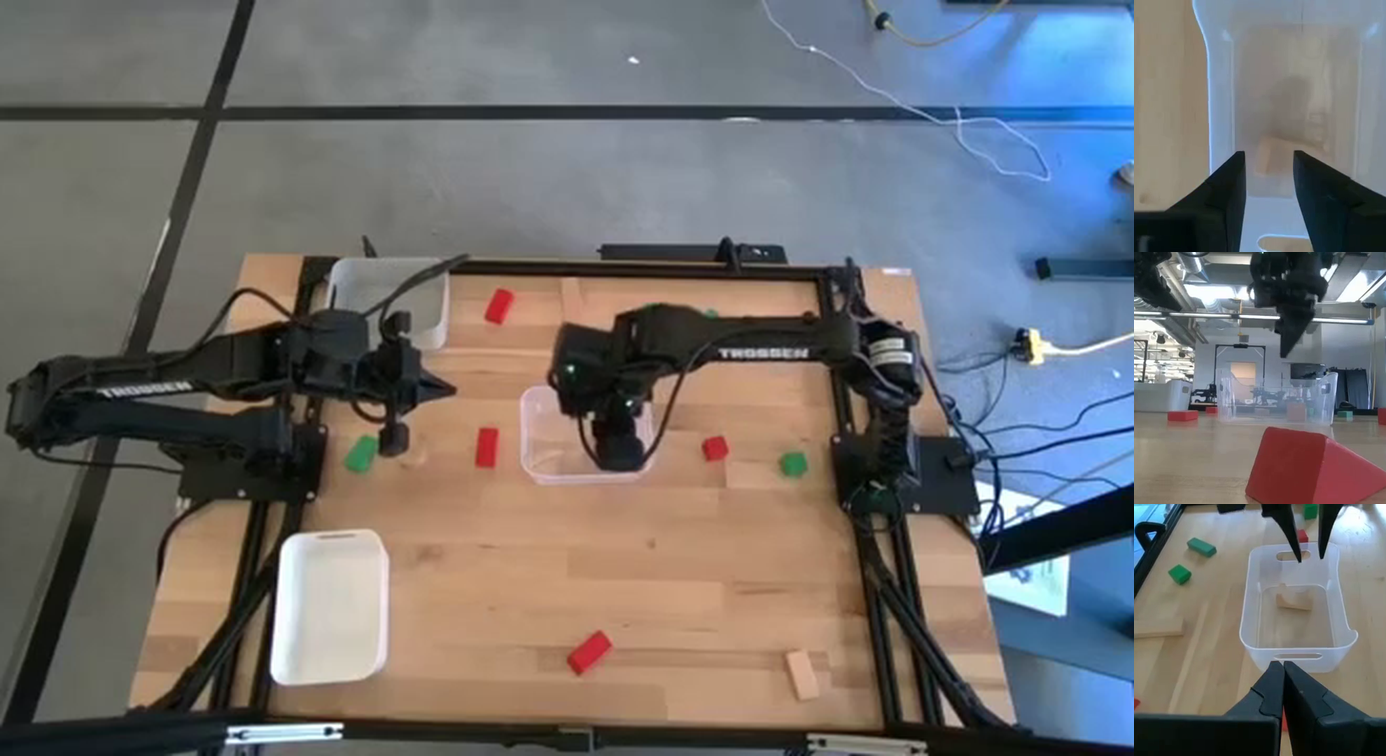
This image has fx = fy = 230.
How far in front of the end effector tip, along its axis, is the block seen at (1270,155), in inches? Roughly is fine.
4
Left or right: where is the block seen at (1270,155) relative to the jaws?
right
